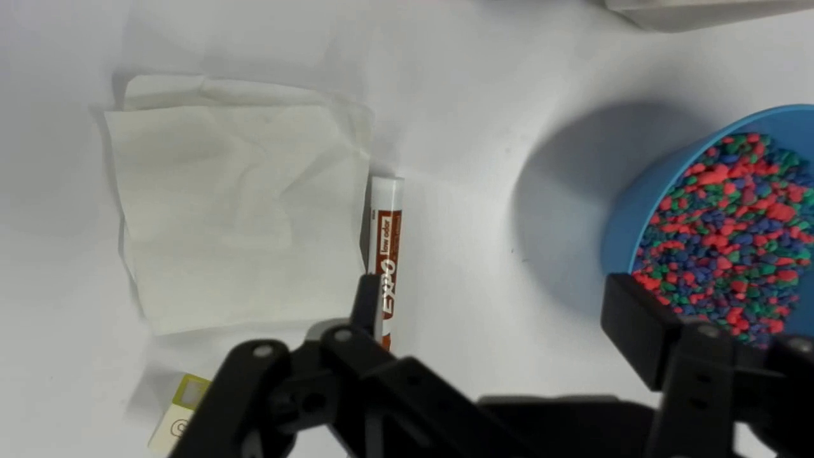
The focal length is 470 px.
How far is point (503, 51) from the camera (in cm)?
26.0
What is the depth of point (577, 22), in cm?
26.4
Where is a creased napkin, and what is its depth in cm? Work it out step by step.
Location: (241, 210)
Opposite edges: (232, 81), (244, 325)
Apparent span = √((244 − 232)² + (325 − 81)²) = 244 px
Real span ≈ 13.3 cm
Depth = focal length × real span ÷ apparent span = 470 × 13.3 ÷ 244 = 25.6 cm
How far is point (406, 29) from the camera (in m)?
0.245
